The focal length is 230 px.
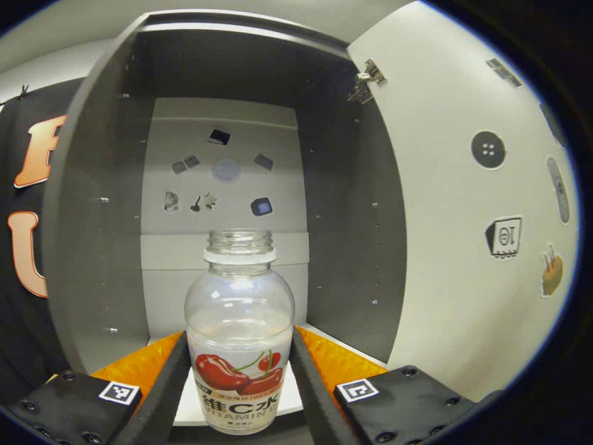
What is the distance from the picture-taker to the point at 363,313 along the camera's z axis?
32.7 centimetres

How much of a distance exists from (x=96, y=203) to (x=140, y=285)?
0.245 meters

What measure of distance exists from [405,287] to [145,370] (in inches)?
11.20

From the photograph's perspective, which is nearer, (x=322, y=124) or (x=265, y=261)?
(x=265, y=261)

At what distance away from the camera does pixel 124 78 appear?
0.169 m

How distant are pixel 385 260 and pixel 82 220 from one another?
35.4cm

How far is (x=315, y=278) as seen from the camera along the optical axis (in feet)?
1.528

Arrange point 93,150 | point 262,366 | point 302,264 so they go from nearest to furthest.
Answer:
point 262,366, point 93,150, point 302,264

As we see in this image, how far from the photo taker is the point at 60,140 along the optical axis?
8.9 centimetres

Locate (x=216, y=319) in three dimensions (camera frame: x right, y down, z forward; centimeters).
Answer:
(-3.7, 5.5, 9.9)

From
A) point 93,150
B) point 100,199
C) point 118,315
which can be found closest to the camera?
point 93,150

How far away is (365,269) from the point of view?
1.112ft

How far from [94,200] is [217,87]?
15.57 inches

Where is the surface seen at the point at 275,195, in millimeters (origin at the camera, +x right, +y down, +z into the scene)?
(-43, -67, 492)

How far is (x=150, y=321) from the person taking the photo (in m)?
0.341

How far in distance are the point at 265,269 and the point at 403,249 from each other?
0.219 metres

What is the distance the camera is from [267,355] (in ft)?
0.327

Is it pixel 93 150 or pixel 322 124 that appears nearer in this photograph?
pixel 93 150

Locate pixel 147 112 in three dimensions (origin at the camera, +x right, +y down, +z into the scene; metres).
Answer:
(-0.275, -0.255, 0.333)

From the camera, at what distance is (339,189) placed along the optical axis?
40.5 centimetres

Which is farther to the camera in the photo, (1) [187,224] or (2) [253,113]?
(2) [253,113]

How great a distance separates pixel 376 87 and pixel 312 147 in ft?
0.754

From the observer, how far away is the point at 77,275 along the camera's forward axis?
0.114m
